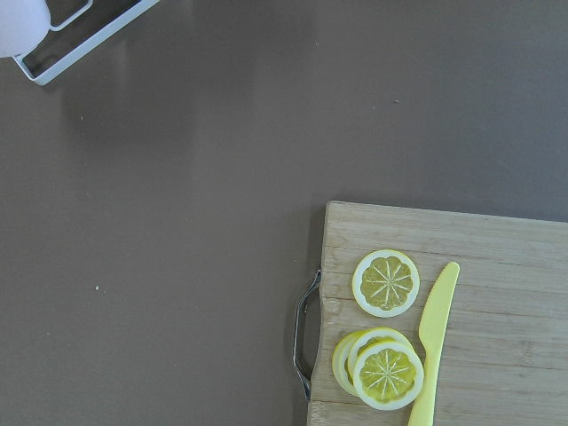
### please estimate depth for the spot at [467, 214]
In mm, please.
Close to 365 millimeters.

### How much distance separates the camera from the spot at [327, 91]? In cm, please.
Its depth is about 37.9 centimeters.

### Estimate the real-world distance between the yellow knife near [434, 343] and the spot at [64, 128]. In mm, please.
About 375 millimeters apart.

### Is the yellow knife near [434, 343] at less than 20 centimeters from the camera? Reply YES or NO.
NO

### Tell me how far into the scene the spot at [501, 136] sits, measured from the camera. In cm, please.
Roughly 38.2 centimeters from the viewpoint.

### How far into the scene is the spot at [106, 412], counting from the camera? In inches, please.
The spot at [106, 412] sits about 14.2 inches away.

